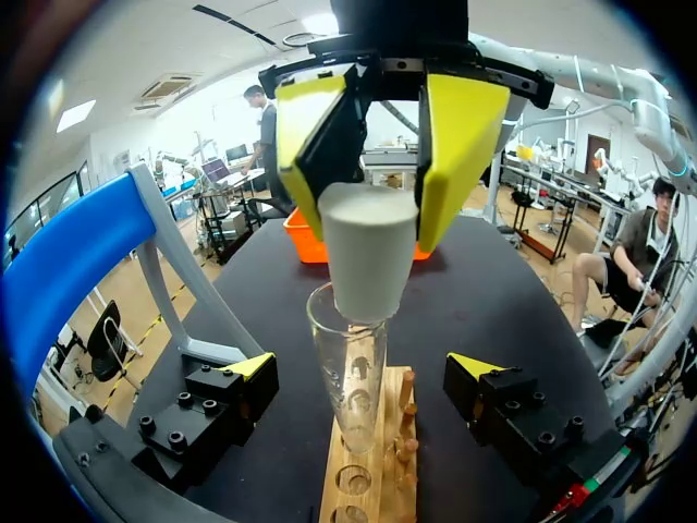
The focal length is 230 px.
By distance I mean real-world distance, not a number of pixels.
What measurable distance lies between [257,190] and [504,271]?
189.65 inches

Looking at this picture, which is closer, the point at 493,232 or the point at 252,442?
the point at 252,442

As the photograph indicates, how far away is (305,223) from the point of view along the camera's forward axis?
522mm

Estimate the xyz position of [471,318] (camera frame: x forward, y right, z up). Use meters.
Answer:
(0.318, 0.169, -0.070)

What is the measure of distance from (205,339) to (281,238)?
33.6 cm

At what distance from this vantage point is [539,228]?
2.427 m

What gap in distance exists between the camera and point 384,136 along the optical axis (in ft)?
14.203

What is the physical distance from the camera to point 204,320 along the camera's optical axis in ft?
1.107

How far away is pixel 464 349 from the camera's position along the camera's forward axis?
0.903 ft

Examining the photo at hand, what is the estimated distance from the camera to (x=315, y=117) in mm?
65

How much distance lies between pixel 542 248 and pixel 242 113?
628.9 centimetres

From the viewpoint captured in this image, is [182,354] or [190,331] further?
[190,331]

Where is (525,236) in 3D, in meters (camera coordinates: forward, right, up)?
(2.006, 1.785, 0.386)

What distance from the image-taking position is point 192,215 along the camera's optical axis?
3677mm

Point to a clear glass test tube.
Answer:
[346,372]

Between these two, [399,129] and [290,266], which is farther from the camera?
[399,129]

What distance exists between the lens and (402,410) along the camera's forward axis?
0.201m

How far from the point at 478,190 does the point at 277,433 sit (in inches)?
183.41
